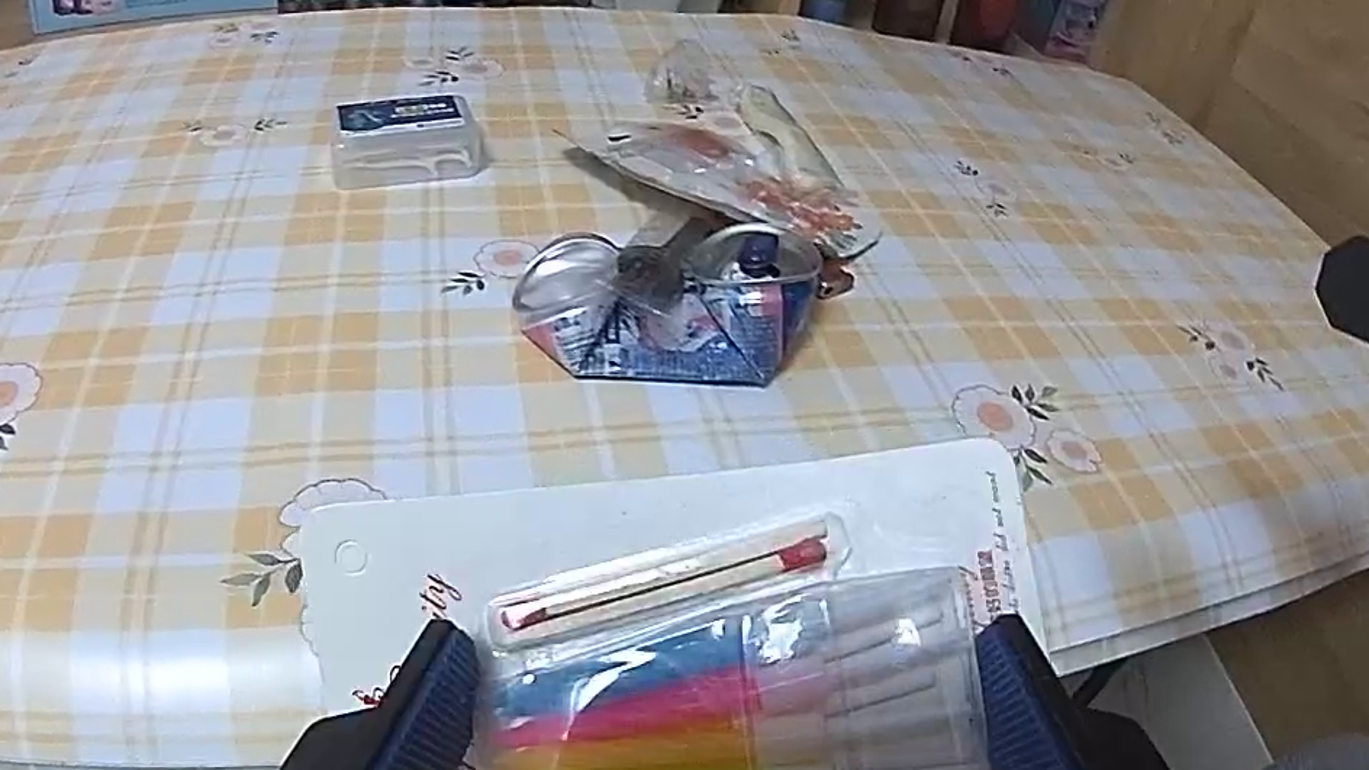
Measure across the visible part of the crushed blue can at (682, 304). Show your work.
True size ≈ 12.3 cm
Edge pixels: (514, 304), (812, 304)
Apparent size = 812 - 514 = 298 px
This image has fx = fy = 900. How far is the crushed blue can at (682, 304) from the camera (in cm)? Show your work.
Depth = focal length · true size / apparent size = 900 · 12.3 / 298 = 37.1 cm
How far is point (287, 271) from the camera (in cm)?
36.6
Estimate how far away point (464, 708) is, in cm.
10.3
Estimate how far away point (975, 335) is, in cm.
42.1
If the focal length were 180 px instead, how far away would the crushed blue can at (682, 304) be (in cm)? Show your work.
Depth = focal length · true size / apparent size = 180 · 12.3 / 298 = 7.4 cm
